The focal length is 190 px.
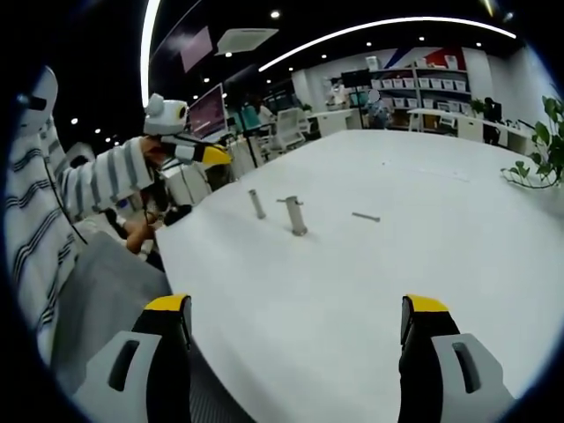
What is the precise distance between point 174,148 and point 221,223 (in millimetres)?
217

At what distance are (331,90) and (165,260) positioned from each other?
5273mm

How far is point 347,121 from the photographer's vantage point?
343.1 centimetres

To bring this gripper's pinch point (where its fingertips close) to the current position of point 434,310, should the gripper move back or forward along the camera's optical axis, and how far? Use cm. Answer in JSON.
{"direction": "back", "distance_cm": 6.2}

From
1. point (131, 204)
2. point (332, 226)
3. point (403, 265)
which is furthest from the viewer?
point (131, 204)

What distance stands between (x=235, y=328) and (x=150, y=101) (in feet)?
1.212

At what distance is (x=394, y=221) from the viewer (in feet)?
0.906

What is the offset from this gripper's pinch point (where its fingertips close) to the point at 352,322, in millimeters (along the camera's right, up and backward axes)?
(61, -49, -39)

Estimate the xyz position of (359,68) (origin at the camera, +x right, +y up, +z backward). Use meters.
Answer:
(1.923, 4.109, -3.736)

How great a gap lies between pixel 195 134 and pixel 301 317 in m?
1.028

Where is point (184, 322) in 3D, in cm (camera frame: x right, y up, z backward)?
(-5.4, -5.4, -7.3)

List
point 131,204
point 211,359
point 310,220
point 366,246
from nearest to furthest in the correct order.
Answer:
point 211,359, point 366,246, point 310,220, point 131,204

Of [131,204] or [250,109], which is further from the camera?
[131,204]

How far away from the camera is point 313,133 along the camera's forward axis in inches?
144.47

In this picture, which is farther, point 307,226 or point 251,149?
point 251,149

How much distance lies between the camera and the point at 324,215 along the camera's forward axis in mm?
345

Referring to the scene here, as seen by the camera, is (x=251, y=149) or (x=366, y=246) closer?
(x=366, y=246)

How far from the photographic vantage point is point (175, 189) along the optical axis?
1.816 m

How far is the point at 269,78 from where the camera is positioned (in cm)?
472.0

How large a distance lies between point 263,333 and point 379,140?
2.764ft

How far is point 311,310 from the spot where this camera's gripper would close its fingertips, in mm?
81

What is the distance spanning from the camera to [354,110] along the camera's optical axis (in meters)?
3.348

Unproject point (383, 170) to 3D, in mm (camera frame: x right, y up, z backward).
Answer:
(250, 122, -450)

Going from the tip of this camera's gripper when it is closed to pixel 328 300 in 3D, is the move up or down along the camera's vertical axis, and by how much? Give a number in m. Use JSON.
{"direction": "down", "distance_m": 0.035}

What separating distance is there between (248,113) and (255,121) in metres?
0.126

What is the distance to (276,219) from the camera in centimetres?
37.3

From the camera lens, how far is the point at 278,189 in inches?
19.74
